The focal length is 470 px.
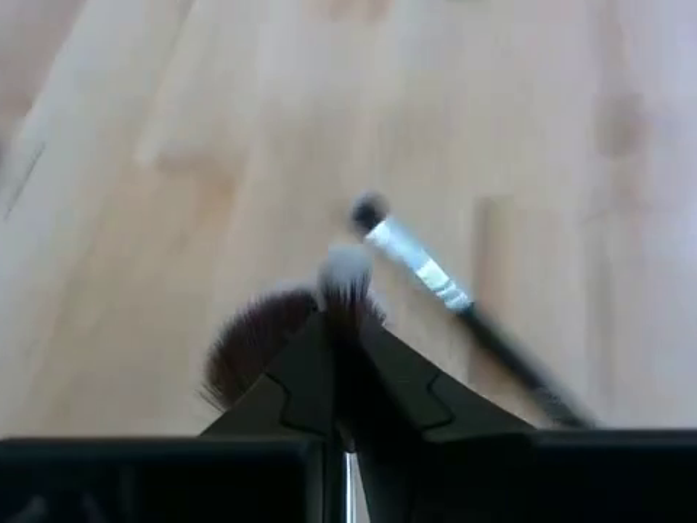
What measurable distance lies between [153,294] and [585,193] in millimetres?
167

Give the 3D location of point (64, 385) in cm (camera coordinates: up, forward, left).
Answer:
(-3.9, 14.0, 8.9)

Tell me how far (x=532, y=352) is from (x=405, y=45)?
13.9 centimetres

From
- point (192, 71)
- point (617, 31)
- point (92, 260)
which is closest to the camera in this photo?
point (92, 260)

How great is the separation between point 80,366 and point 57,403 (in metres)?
0.012

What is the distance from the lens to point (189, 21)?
202 millimetres

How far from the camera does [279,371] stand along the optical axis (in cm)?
7.5

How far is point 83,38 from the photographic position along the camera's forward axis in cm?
19.2

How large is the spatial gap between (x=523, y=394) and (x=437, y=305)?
39mm

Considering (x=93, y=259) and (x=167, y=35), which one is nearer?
(x=93, y=259)

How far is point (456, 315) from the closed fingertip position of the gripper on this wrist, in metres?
0.066

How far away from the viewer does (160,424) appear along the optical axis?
0.140 m

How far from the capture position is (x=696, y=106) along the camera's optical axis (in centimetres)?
21.7

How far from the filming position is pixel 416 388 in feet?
0.232

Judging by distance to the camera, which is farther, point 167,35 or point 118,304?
point 167,35

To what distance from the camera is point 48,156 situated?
169mm

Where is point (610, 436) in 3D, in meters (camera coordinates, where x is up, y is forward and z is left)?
(-0.013, 0.038, -0.020)

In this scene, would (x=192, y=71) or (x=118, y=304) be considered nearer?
(x=118, y=304)

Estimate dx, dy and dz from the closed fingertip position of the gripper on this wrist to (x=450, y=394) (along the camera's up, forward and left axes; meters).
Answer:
(-0.001, -0.040, -0.014)

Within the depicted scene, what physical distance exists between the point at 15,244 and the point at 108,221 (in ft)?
0.106

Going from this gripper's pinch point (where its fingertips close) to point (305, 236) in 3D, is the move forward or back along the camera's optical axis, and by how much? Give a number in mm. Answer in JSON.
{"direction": "forward", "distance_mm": 60}

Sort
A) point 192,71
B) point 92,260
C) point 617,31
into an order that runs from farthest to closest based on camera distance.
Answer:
1. point 617,31
2. point 192,71
3. point 92,260

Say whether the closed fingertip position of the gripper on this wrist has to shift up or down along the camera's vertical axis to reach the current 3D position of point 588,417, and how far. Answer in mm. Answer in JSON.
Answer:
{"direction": "down", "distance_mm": 32}

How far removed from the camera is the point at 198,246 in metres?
0.163

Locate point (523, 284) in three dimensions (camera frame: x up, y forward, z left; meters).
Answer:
(-0.008, 0.174, -0.062)

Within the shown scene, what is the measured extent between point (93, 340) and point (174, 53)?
125 mm

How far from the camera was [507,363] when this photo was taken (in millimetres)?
160
